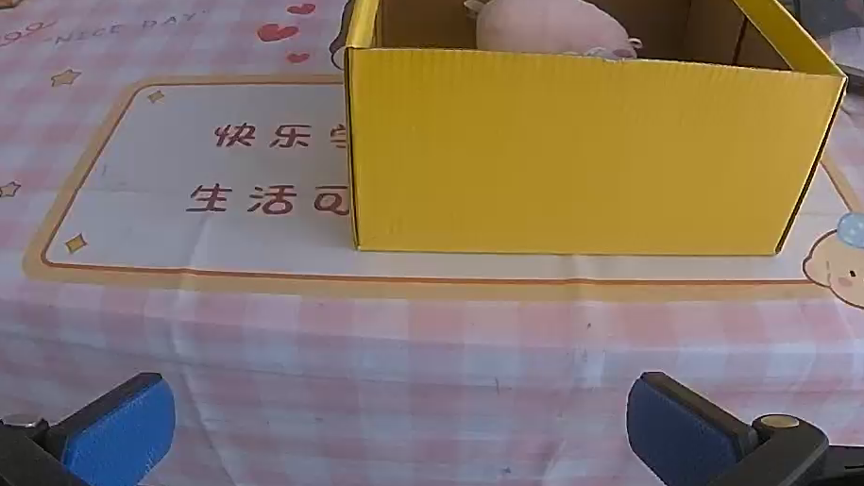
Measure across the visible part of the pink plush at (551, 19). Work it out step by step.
Real size ≈ 9.8 cm
Edges: (474, 15), (620, 24)
Size in pixels = √((620 - 474)² + (24 - 15)²) = 146 px
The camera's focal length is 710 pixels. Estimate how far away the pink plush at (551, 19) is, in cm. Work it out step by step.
Depth = focal length · real size / size in pixels = 710 · 9.8 / 146 = 47.7 cm
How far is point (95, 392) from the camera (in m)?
0.378
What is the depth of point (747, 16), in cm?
38.6
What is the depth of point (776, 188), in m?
0.333
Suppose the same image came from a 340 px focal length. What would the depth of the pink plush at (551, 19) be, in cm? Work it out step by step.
Depth = focal length · real size / size in pixels = 340 · 9.8 / 146 = 22.8 cm
